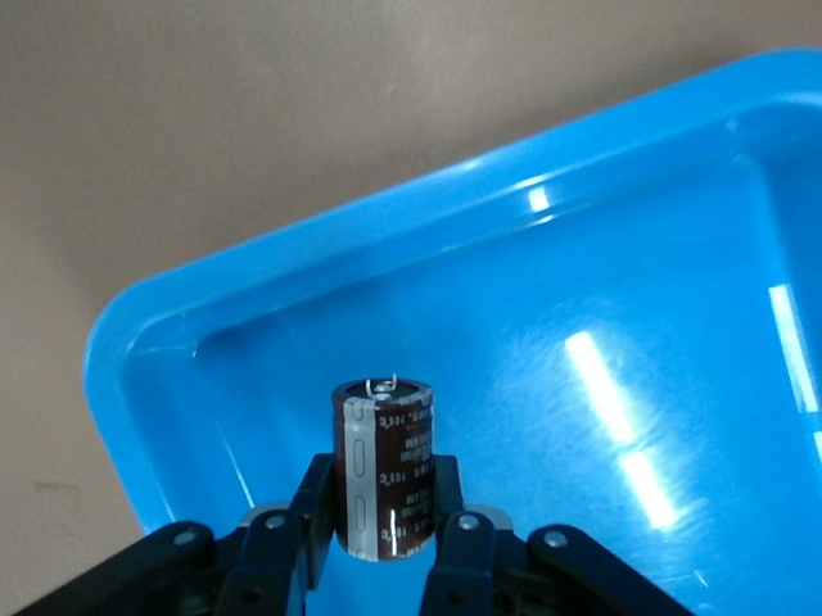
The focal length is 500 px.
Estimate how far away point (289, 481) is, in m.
0.195
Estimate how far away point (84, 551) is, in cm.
20.9
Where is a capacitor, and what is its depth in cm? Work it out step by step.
Location: (383, 416)
Endpoints: (383, 379), (383, 560)
Apparent size = 560 - 379 = 181 px
Actual size ~ 4.8 cm
Distance from the camera = focal length * actual size / apparent size = 500 * 4.8 / 181 = 13.3 cm
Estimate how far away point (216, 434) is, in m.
0.191
